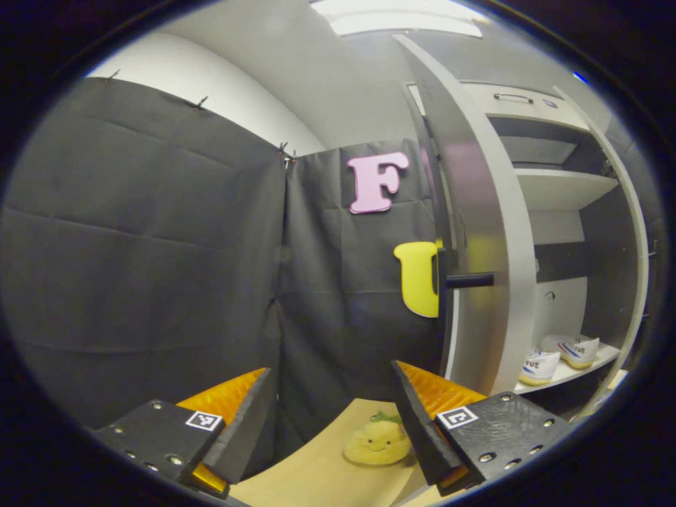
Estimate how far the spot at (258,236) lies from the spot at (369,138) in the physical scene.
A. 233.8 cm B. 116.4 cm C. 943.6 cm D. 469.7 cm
A
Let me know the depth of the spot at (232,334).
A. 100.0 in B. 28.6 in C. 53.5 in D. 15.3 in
B
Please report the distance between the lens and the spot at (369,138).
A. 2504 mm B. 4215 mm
A
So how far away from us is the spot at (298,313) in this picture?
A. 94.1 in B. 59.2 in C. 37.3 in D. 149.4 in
C
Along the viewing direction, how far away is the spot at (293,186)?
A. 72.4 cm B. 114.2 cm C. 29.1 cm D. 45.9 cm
B
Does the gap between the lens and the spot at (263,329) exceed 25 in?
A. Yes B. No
A
